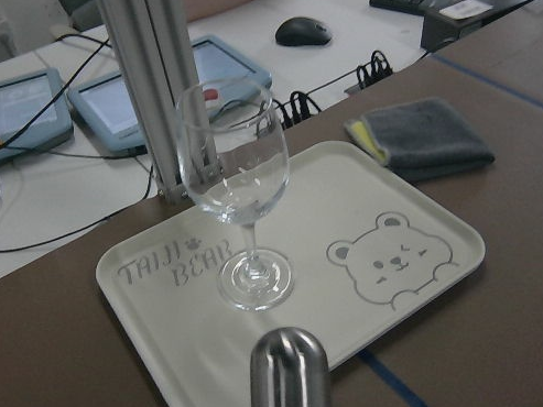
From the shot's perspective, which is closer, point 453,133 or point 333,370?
point 333,370

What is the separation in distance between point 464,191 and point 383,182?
0.081 meters

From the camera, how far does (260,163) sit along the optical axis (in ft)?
1.161

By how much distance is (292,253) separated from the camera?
19.21 inches

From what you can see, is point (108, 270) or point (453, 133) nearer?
point (108, 270)

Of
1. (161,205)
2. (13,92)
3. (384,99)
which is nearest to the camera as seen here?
(161,205)

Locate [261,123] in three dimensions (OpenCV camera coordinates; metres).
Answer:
(-0.007, -0.052, 0.337)

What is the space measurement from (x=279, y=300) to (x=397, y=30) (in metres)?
0.748

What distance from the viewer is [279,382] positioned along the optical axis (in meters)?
0.140

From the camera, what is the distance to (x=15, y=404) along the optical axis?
399 mm

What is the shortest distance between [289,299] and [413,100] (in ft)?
1.113

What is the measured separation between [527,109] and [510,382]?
1.202 feet

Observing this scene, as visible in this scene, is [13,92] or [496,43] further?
[13,92]

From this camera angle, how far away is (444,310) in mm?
430

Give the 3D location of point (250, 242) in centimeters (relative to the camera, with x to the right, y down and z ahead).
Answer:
(-1.9, 3.5, 46.3)

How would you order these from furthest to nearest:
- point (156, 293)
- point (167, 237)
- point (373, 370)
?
point (167, 237) > point (156, 293) > point (373, 370)

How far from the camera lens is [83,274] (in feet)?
1.605

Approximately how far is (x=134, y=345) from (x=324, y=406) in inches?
12.67

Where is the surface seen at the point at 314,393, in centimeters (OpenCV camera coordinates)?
(1.2, 5.2, 13.9)

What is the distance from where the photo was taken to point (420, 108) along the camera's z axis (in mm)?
620

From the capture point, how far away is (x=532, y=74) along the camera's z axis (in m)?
0.676

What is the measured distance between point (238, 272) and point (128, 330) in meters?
0.109

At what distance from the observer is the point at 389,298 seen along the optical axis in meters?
0.442
